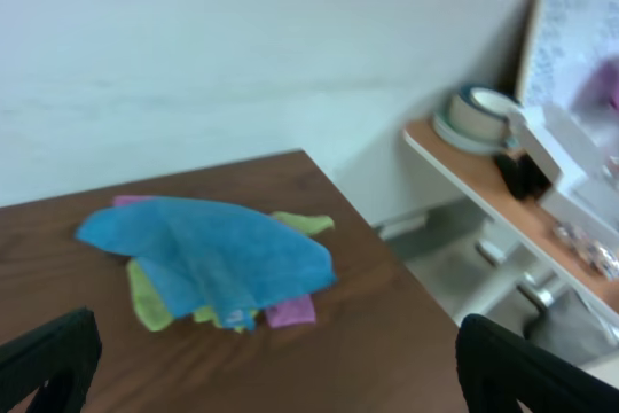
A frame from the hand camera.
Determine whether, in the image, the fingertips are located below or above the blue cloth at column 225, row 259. below
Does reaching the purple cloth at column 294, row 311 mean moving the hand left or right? right
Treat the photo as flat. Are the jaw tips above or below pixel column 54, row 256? below
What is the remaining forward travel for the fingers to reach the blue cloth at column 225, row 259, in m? approx. 0.333 m
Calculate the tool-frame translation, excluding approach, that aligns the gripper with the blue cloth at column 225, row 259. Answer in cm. left by 6.5 cm; down by 19.1 cm
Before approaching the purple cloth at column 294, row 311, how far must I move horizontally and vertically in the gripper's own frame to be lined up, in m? right by 0.025 m; down by 0.268 m
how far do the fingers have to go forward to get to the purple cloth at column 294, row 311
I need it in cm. approx. 32.6 cm
